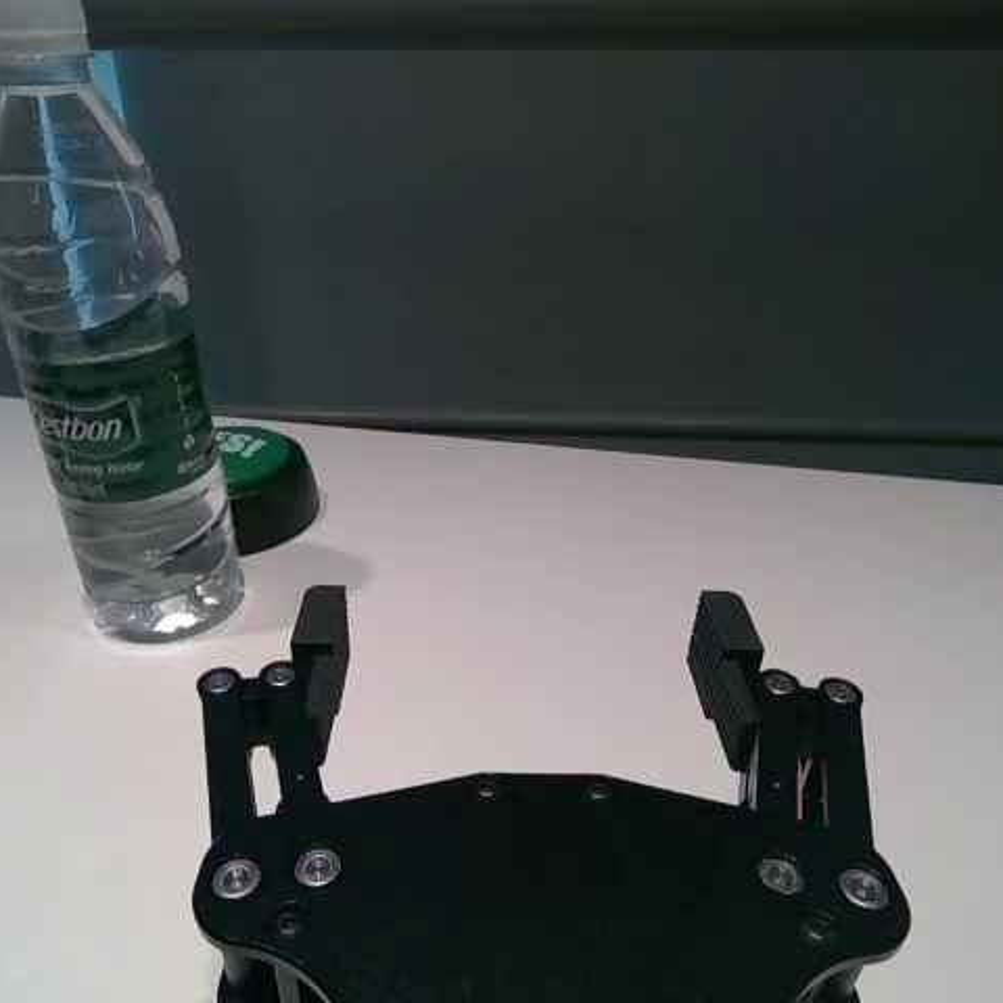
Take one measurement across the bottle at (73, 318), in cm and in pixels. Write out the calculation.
Physical span: about 6.0 cm
Edge pixels: (4, 333), (186, 295)
Span in pixels = sqrt((186 - 4)^2 + (333 - 295)^2) = 186 px
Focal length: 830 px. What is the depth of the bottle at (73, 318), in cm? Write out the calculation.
Depth = focal length * physical span / span in pixels = 830 * 6.0 / 186 = 26.8 cm
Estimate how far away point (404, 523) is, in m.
0.41
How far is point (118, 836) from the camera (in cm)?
25.1
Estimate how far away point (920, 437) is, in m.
0.81
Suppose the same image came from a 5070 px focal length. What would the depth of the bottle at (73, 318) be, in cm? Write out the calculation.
Depth = focal length * physical span / span in pixels = 5070 * 6.0 / 186 = 163.5 cm
